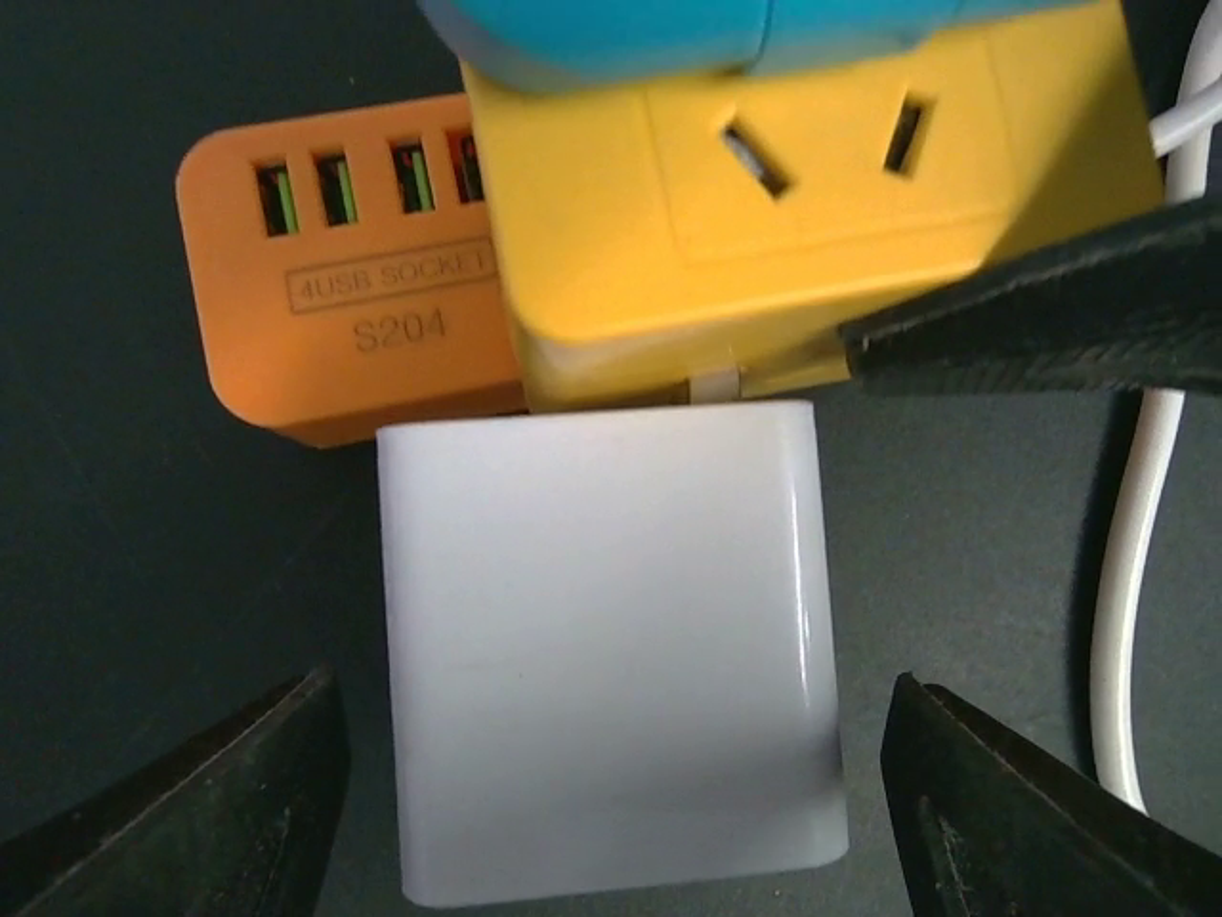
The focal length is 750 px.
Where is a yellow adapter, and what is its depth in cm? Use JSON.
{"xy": [694, 228], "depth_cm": 6.4}
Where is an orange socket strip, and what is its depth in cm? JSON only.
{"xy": [340, 256], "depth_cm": 10.6}
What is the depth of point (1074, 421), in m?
0.159
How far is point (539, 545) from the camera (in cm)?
8.0
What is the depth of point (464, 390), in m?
0.107
